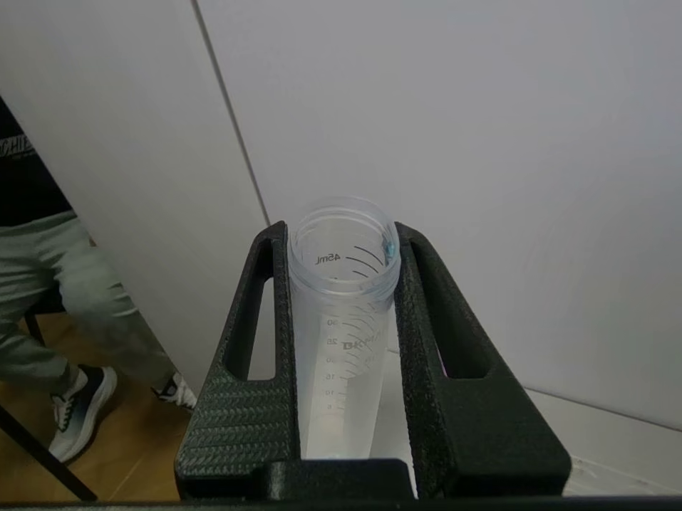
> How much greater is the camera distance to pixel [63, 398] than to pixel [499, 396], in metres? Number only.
1.295
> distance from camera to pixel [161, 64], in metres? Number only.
0.424
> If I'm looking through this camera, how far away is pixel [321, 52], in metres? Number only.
0.343
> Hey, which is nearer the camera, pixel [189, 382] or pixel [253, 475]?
pixel [253, 475]
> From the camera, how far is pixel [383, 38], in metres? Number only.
0.318
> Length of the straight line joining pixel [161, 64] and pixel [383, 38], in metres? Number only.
0.229
